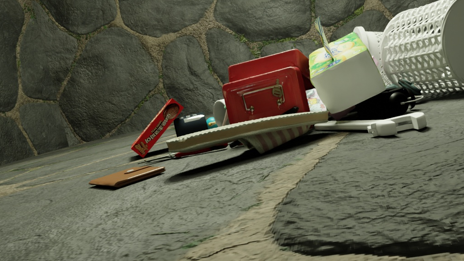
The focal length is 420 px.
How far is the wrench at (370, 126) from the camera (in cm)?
64.1
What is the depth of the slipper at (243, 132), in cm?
65.6
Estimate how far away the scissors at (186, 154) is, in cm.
83.5
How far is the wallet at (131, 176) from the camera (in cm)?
68.5
